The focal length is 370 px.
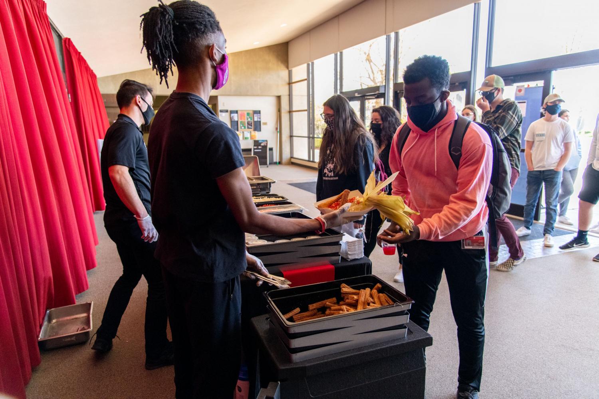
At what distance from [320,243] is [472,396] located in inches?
42.9

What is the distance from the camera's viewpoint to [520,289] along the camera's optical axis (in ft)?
10.9

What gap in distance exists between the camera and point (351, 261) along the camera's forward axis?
191 centimetres

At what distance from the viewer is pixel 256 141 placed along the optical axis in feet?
44.5

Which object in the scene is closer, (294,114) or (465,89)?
(465,89)

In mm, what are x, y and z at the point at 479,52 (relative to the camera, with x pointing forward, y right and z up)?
(5934, 2899, 2371)

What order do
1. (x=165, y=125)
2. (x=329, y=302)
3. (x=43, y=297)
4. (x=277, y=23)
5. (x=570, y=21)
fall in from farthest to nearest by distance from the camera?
(x=277, y=23)
(x=570, y=21)
(x=43, y=297)
(x=329, y=302)
(x=165, y=125)

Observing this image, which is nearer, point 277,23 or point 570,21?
point 570,21

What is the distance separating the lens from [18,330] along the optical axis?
197 centimetres

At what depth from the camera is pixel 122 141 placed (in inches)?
86.3

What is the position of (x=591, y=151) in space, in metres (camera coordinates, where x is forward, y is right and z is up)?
(4.02, 3.19, 0.52)

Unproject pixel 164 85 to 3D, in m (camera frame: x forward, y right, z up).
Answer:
(13.09, -4.79, 4.05)

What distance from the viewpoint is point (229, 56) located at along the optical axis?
13.0 m

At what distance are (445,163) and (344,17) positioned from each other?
937cm

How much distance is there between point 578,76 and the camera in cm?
496

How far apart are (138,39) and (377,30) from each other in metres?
5.15

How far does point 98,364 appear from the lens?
2.38 metres

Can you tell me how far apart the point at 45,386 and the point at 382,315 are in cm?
210

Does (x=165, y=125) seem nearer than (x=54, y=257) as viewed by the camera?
Yes

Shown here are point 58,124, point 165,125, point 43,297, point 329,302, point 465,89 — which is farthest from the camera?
point 465,89

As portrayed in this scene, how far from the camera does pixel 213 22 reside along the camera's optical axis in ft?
4.06

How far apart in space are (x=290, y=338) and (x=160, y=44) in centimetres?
105

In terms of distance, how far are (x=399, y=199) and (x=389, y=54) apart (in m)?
7.81
